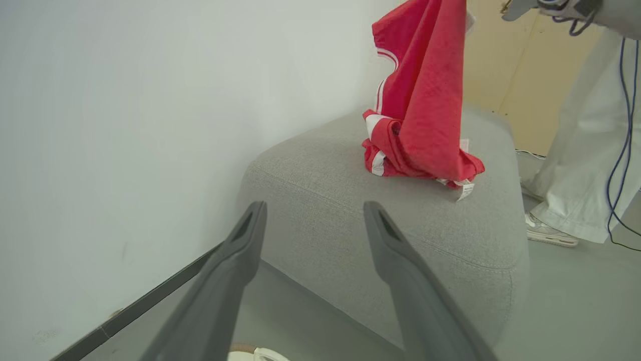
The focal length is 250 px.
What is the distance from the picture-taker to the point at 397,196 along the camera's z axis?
39.8 cm

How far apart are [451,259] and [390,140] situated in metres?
0.19

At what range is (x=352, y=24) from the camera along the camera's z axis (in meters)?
0.80

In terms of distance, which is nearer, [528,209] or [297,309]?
[297,309]

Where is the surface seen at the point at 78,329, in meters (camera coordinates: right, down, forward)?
(-0.454, 0.291, 0.423)

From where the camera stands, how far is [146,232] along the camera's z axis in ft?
1.57

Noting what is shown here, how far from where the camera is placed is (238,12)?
468 millimetres

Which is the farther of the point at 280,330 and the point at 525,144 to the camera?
the point at 525,144

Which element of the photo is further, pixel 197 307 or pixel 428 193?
pixel 428 193

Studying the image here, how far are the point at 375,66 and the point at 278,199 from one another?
0.85 m

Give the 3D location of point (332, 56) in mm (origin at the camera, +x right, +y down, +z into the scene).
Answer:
(35, -370, 772)

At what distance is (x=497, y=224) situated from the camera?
1.176 feet

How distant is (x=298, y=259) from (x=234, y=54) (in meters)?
0.43

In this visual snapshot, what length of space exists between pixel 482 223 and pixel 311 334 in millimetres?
413

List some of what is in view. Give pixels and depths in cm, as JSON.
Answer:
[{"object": "person", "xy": [586, 151], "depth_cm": 66.6}]

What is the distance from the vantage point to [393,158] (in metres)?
0.40

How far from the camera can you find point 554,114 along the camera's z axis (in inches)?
55.99

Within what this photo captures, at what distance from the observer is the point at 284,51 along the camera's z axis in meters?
0.60
